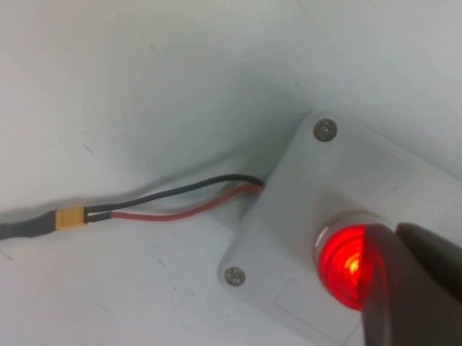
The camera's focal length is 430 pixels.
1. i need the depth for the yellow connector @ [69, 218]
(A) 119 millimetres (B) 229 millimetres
(B)
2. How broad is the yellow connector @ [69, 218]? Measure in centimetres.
1.0 centimetres.
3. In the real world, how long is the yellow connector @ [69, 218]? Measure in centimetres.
1.5 centimetres.
